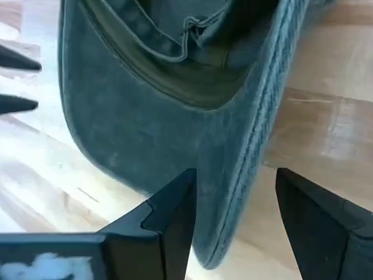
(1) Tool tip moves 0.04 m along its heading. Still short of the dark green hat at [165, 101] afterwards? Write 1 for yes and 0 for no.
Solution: 1
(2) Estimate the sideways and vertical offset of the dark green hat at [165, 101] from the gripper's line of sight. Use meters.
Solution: 0.045 m to the left; 0.021 m up.
